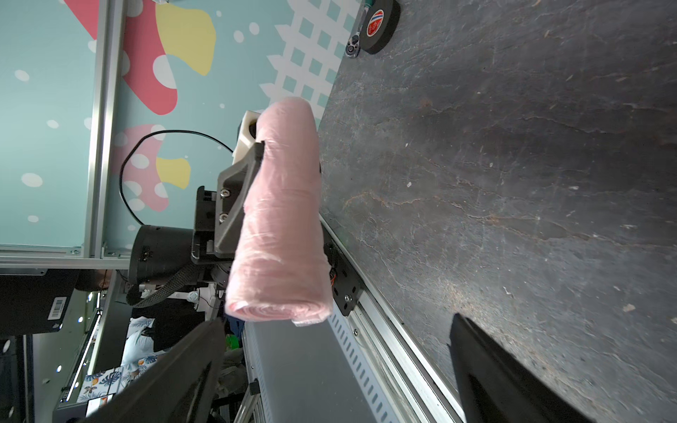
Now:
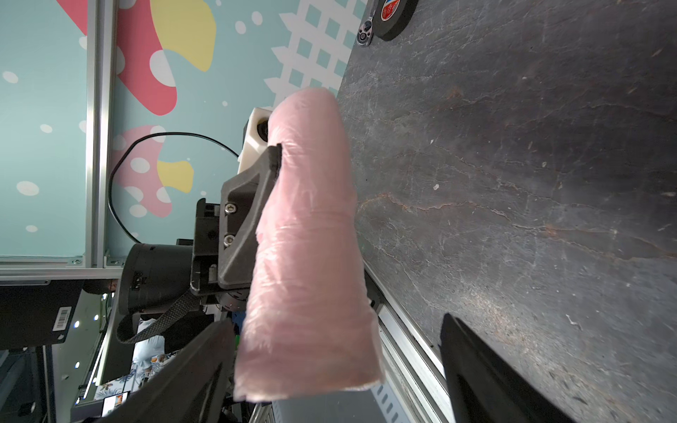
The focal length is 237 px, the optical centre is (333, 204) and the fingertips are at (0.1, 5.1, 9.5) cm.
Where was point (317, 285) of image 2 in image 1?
[283, 236]
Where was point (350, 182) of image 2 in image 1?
[315, 170]
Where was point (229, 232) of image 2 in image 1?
[223, 211]
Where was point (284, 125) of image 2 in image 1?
[267, 126]
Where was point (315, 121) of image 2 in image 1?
[290, 124]
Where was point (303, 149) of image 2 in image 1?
[280, 145]
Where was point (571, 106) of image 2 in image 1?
[511, 117]
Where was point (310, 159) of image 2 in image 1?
[284, 152]
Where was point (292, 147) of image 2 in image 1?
[272, 143]
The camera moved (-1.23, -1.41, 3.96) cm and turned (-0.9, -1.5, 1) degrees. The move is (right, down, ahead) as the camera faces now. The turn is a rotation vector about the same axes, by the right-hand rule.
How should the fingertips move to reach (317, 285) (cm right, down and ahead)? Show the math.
In image 1: (283, 236)
Lens distortion: small
With the camera's turn undone = (283, 236) rotated by (0.9, 1.5, -1) degrees = (290, 233)
Disparity in y = 233 - 285 = -52 px
Pixels from centre = 233 - 204 = 29 px
Depth = (focal length · move down - pixels from centre · move ahead) / disparity = (237 · (-1.41) - 29 · 3.96) / (-52) = (-334.17 - 114.84) / (-52) = -449.01 / (-52) = 8.6 cm
Right of the camera ≈ -0.6 cm
Down from the camera ≈ 2.7 cm
Offset = (right, down, depth) - fingertips = (-0.6, 2.7, 8.6) - (0.1, 5.1, 9.5) = (-0.7, -2.4, -0.9) cm
Between the fingers? no
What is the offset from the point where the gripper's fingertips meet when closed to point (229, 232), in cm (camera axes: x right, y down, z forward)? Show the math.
In image 1: (223, 211)
Lens distortion: small
With the camera's turn undone = (223, 211) rotated by (0.9, 1.5, -1) degrees = (231, 209)
Disparity in y = 209 - 232 = -23 px
Pixels from centre = 209 - 204 = 5 px
Depth = (focal length · move down - pixels from centre · move ahead) / disparity = (237 · (-1.41) - 5 · 3.96) / (-23) = (-334.17 - 19.8) / (-23) = -353.97 / (-23) = 15.4 cm
Right of the camera = (x - centre x) · depth / focal length = (229 - 333) · 15.4 / 237 = -6.8 cm
Down from the camera = (y - centre y) · depth / focal length = (232 - 204) · 15.4 / 237 = 1.8 cm
Offset = (right, down, depth) - fingertips = (-6.8, 1.8, 15.4) - (0.1, 5.1, 9.5) = (-6.9, -3.3, 5.9) cm
Between the fingers? no
